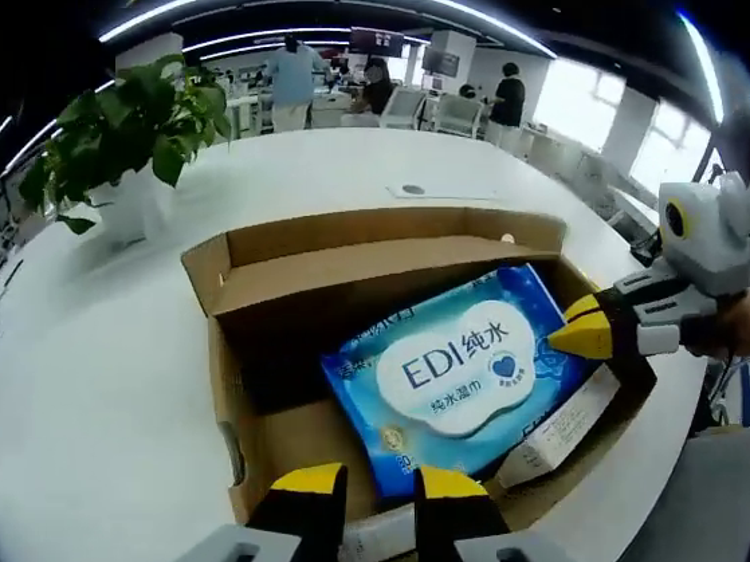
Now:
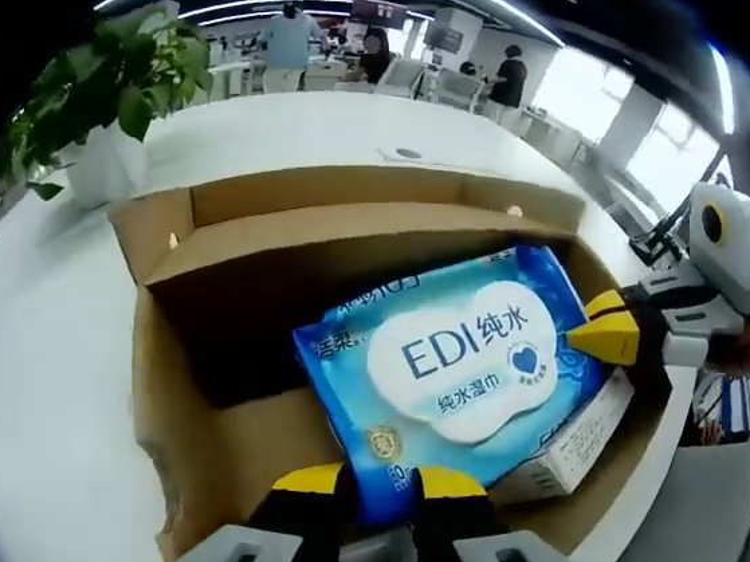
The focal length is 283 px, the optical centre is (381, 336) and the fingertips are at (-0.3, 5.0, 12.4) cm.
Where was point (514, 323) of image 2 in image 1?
[495, 337]
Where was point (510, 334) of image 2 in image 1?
[491, 346]
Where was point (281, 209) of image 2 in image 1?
[306, 251]
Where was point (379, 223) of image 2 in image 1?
[388, 262]
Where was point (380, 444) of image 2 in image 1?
[391, 439]
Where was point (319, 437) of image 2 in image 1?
[344, 435]
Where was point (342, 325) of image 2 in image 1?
[356, 352]
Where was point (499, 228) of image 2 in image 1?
[486, 260]
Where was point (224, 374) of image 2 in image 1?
[268, 387]
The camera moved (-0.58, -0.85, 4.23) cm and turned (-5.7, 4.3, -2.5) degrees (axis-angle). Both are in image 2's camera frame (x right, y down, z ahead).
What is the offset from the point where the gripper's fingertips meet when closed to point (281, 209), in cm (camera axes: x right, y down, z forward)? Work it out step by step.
In image 1: (306, 251)
Lens distortion: too large to triangulate
Depth by eye ≈ 22.3 cm
Right of the camera ≈ -9.0 cm
Down from the camera ≈ -11.3 cm
From the fingertips = (right, down, depth) - fingertips = (-9.0, -11.3, 22.3) - (-0.3, 5.0, 12.4) = (-8.7, -16.3, 9.9) cm
Between the fingers? no
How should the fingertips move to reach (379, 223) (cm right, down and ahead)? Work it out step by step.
In image 1: (388, 262)
Lens distortion: small
Corrected for the turn = (388, 262) rotated by (5.7, -4.3, 2.5) degrees = (371, 231)
Disparity in x = 371 - 379 = -8 px, too small to triangulate
Depth by eye ≈ 14.3 cm
Right of the camera ≈ -0.1 cm
Down from the camera ≈ -6.1 cm
From the fingertips = (right, down, depth) - fingertips = (-0.1, -6.1, 14.3) - (-0.3, 5.0, 12.4) = (0.2, -11.1, 1.9) cm
Between the fingers? no
